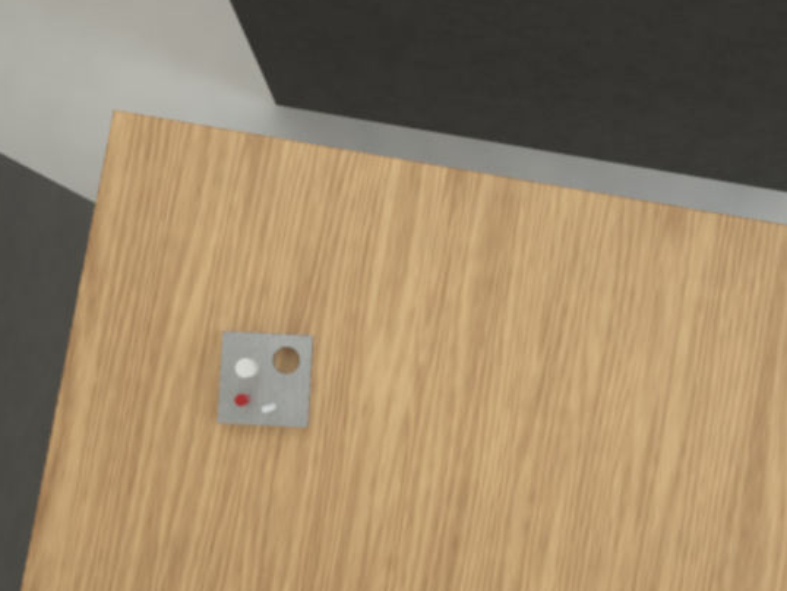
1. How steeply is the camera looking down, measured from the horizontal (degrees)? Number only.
85
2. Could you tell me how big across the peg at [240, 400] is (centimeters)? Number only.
1
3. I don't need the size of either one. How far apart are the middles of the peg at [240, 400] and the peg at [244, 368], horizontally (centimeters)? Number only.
3
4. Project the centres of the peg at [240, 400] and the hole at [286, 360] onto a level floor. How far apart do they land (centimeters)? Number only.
5
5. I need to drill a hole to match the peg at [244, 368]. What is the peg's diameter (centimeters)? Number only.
2
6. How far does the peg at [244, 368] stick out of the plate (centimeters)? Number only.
2
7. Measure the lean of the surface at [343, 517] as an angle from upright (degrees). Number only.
90
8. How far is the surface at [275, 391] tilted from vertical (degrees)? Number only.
90
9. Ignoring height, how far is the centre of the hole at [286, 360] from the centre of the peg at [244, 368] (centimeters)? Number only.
4
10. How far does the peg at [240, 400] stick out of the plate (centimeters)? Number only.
2
